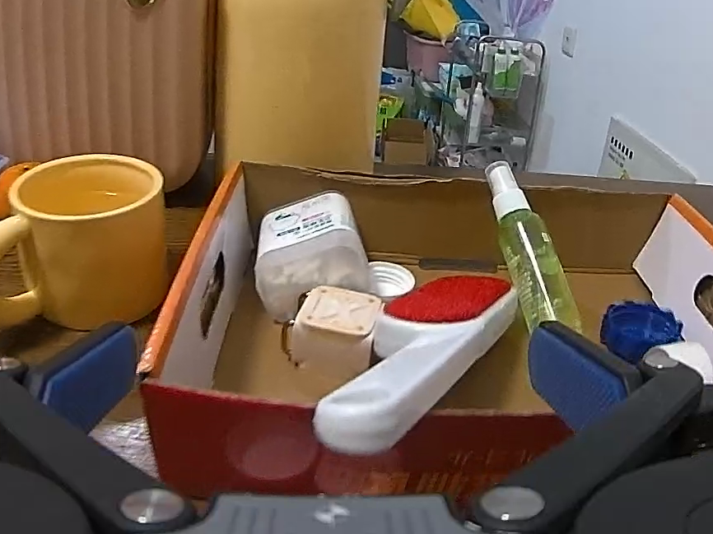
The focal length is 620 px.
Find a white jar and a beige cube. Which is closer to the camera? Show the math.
White jar: at (307, 240), depth ≈ 36.2 cm
Beige cube: at (332, 327), depth ≈ 31.2 cm
Depths: 31.2 < 36.2
Closer: beige cube
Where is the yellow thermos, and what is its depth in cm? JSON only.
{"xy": [300, 12], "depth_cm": 44.7}
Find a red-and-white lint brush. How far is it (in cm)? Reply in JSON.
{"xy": [419, 358], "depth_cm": 22.0}
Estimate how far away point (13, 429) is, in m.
0.071
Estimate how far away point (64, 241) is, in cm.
31.1
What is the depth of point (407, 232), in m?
0.432
